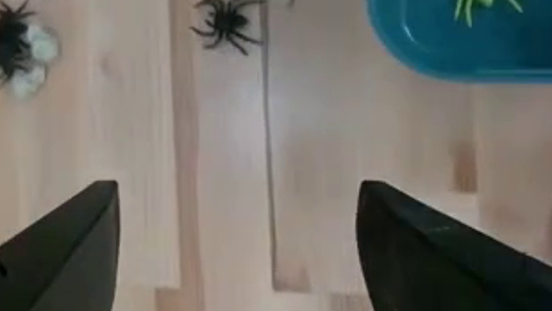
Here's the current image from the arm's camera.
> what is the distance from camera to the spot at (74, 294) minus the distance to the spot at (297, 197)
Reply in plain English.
-18.9 centimeters.
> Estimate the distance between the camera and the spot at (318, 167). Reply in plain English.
About 26.2 centimeters.
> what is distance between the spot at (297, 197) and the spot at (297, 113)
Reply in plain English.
Looks like 3.7 centimeters.
